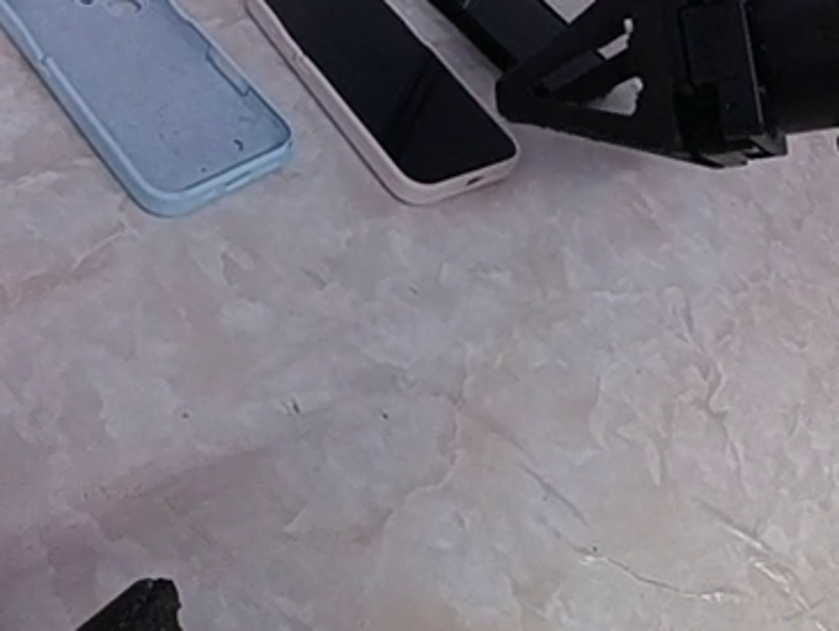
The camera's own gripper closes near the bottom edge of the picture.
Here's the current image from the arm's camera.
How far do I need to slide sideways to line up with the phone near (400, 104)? 5.3 cm to the left
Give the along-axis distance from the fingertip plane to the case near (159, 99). 23.9 cm
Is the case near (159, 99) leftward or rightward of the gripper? left
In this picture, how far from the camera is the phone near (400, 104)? 36.7 cm
